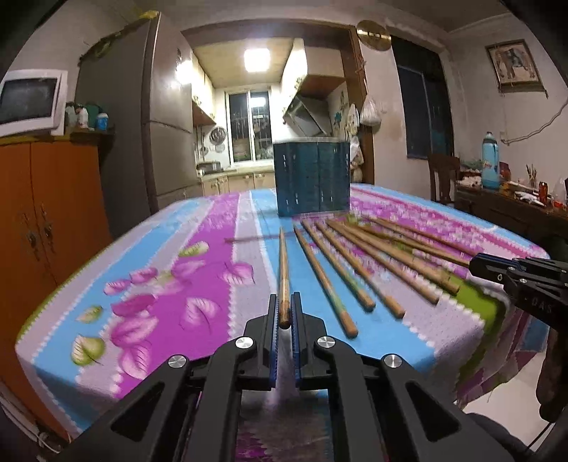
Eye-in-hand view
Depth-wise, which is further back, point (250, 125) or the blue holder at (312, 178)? point (250, 125)
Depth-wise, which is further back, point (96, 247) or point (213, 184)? point (213, 184)
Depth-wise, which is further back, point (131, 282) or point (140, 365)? point (131, 282)
